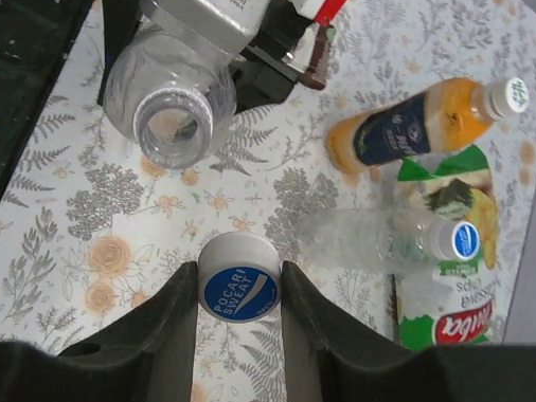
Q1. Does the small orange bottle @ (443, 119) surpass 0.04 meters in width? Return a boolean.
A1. True

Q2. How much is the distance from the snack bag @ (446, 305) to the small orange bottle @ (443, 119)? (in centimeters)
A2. Best guess: 23 centimeters.

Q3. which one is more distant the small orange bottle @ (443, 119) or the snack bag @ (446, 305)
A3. I think the snack bag.

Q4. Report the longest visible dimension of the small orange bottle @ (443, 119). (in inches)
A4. Probably 8 inches.

